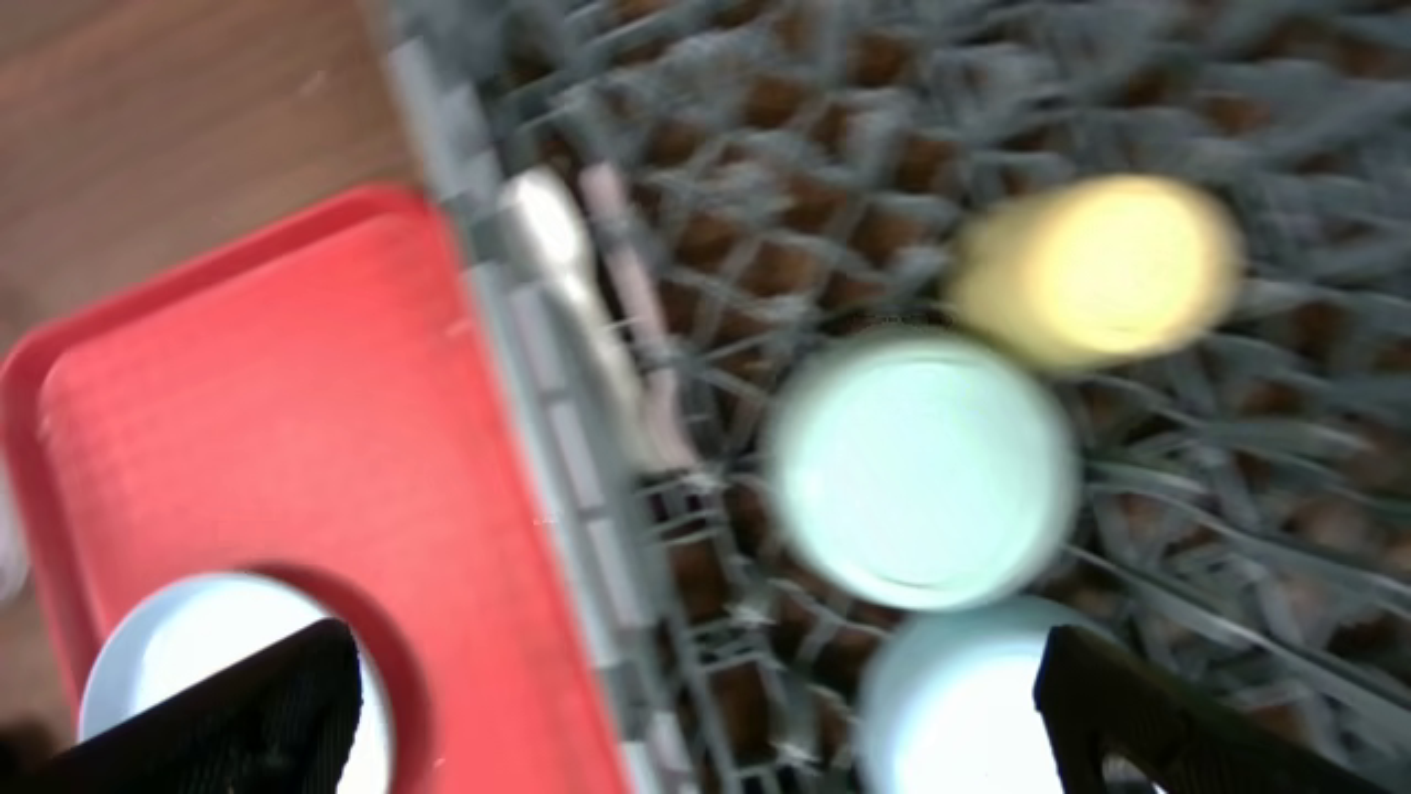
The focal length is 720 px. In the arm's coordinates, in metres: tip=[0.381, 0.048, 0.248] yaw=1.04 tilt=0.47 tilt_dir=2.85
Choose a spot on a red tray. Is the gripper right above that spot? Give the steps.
Red tray: pixel (243, 420)
Spot straight below the gripper: (763, 485)
Gap right in the image: about -0.292 m
Gap up in the image: about 0.029 m
Image right, in the arm's axes = (cos(yaw), sin(yaw)) = (cos(1.04), sin(1.04)) = (0.506, 0.862)
Image up, in the arm's axes = (-sin(yaw), cos(yaw)) = (-0.862, 0.506)
Move = gap right * image right + gap up * image up = -0.292 * (0.506, 0.862) + 0.029 * (-0.862, 0.506) = (-0.173, -0.237) m
Target = tip + move = (0.381, 0.048) + (-0.173, -0.237) = (0.208, -0.189) m
Length of the move = sqrt((-0.173)^2 + (-0.237)^2) = 0.293 m
Lined up (within 0.02 m)? 0.293 >= 0.02, so no
